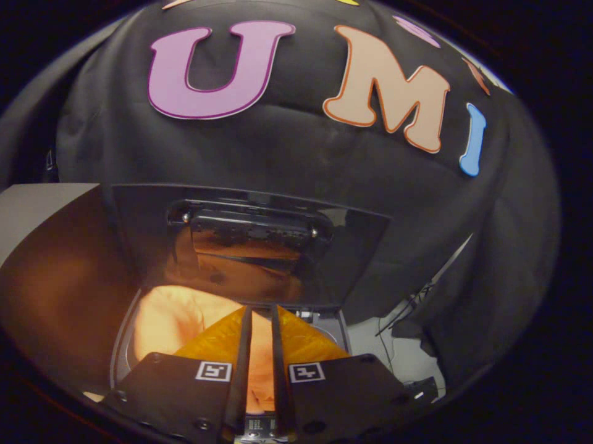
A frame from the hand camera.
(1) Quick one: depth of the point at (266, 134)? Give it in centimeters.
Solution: 34.2 centimeters
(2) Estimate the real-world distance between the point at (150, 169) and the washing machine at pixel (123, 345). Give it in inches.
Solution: 16.6 inches
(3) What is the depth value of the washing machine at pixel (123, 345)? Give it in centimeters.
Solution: 16.1 centimeters
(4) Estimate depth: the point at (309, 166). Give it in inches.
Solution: 15.3 inches
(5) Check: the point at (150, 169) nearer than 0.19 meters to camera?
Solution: no
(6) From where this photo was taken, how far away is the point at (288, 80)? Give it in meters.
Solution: 0.272 meters
